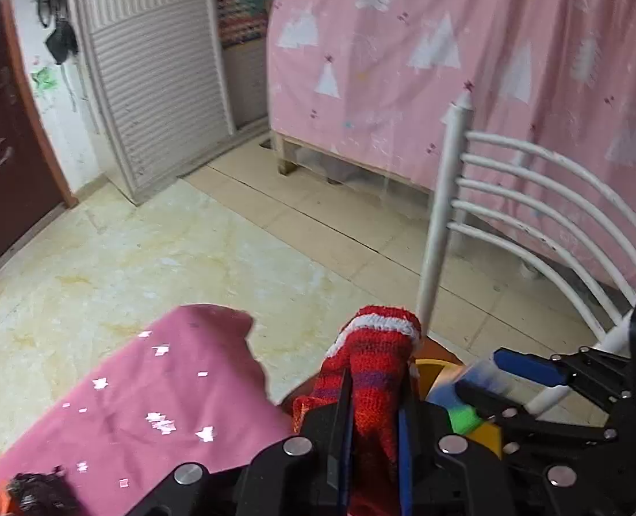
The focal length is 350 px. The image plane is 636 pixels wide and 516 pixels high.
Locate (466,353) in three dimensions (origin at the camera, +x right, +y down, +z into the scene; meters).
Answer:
(0.475, 0.306, 1.041)

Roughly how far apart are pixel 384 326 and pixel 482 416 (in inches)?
4.93

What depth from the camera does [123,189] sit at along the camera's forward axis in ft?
6.114

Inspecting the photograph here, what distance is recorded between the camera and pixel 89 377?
0.889ft

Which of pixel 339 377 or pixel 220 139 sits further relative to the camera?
pixel 220 139

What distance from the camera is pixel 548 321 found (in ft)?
3.531

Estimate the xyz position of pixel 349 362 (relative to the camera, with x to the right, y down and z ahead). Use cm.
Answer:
(0.9, 3.2, 10.6)

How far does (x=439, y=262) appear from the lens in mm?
535

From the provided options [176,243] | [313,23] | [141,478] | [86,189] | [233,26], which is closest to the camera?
[141,478]

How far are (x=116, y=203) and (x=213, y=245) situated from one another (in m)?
0.926

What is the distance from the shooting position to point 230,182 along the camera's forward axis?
1876mm

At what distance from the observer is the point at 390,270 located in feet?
4.350

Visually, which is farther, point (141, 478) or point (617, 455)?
point (141, 478)

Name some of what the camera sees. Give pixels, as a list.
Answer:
- white band [382,322]

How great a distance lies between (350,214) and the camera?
158.0 cm

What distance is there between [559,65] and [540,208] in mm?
778

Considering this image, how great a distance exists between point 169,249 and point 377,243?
3.097 ft

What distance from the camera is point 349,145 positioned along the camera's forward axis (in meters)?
1.417
